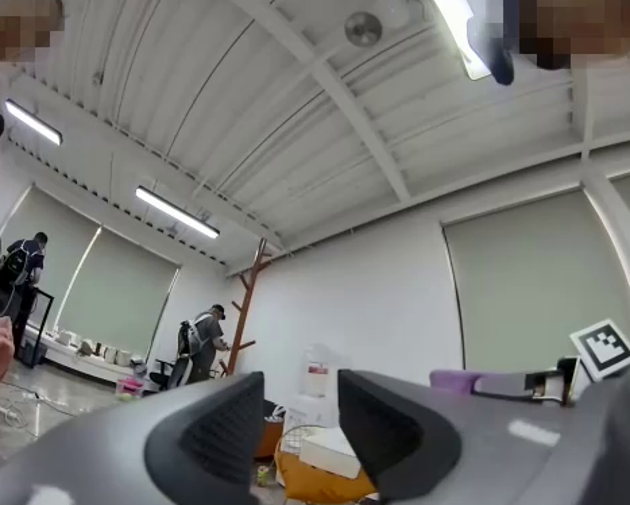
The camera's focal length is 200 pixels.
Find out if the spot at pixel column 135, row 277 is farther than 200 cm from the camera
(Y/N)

Y

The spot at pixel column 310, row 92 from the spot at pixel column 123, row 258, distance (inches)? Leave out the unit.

156.2

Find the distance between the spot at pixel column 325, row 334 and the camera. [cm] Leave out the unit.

201.9

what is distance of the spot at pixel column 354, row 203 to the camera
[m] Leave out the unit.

2.328

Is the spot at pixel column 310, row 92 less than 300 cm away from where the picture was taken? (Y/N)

Y

